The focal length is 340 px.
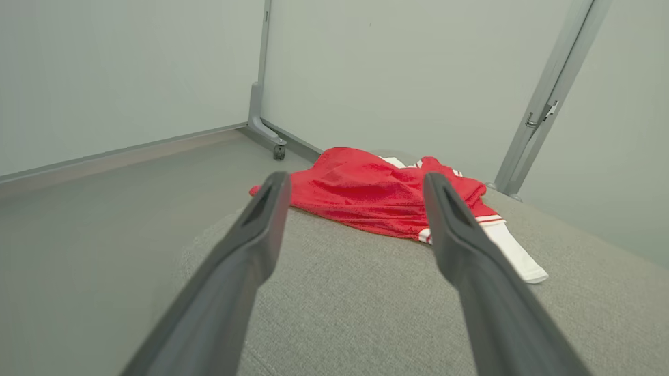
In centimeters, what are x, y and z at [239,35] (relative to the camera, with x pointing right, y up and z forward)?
(-29.6, 47.9, 102.7)

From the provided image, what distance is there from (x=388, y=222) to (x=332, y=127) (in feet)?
2.371

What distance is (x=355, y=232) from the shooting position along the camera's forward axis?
1.235 ft

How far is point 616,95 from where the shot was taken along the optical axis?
0.631 m

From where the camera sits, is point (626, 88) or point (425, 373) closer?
point (425, 373)

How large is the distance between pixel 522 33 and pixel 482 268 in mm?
804

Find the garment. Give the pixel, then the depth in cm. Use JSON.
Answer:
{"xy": [373, 196], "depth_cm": 41.0}

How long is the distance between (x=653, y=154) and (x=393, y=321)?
0.701 metres

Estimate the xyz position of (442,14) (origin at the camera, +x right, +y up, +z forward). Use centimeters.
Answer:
(26.0, 41.5, 76.2)

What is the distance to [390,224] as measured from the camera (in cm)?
38.0

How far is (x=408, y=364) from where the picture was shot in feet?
0.886

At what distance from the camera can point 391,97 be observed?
2.991 feet

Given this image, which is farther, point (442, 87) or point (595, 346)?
point (442, 87)

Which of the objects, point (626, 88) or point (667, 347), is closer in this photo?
point (667, 347)

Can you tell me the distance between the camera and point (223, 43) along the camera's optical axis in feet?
3.276

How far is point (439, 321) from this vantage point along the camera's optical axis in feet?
0.976

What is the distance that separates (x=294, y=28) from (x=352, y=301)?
3.079 ft

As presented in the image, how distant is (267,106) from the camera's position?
3.951ft
